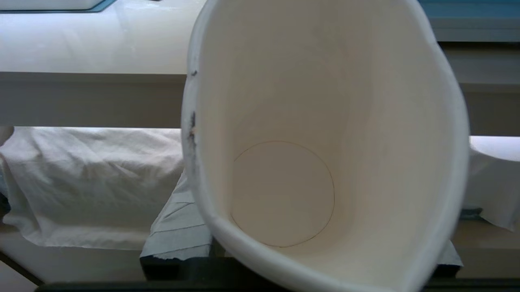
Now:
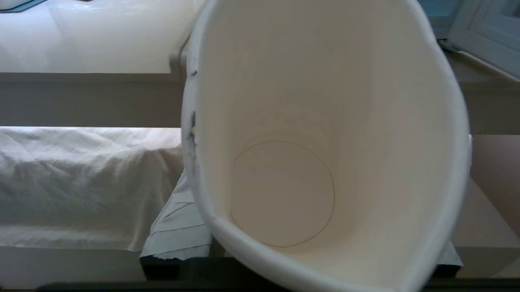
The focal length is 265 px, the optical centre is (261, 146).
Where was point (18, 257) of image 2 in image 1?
[78, 257]
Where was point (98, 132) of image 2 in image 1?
[163, 133]
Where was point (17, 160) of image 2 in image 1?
[85, 161]
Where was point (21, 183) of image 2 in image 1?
[87, 183]
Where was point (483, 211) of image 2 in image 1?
out of view
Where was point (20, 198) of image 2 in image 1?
[85, 198]
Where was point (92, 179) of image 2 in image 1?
[160, 180]
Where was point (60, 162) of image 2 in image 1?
[128, 163]
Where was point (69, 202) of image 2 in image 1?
[134, 204]
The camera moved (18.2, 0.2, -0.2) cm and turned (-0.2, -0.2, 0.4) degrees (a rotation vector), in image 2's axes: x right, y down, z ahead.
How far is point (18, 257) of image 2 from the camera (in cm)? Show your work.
Same point in image 1: (78, 257)
Lens distortion: small
With the camera's turn undone = (78, 257) rotated by (0.2, 0.2, -0.4) degrees = (80, 257)
Shift in x = 80 - 18 = 62 px
Pixels from centre = 80 - 261 = -181 px
Depth = (focal length × move right - pixels from centre × move ahead) / shift = (265 × 18.2 - (-181) × (-0.2)) / 62 = (4823 - 36.2) / 62 = 4786.8 / 62 = 77.2 cm
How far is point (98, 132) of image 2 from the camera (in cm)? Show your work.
Same point in image 1: (163, 133)
Lens distortion: small
With the camera's turn undone = (163, 133) rotated by (0.2, 0.2, -0.4) degrees = (164, 133)
Shift in x = 164 - 98 = 66 px
Pixels from centre = 164 - 261 = -97 px
Depth = (focal length × move right - pixels from centre × move ahead) / shift = (265 × 18.2 - (-97) × (-0.2)) / 66 = (4823 - 19.4) / 66 = 4803.6 / 66 = 72.8 cm
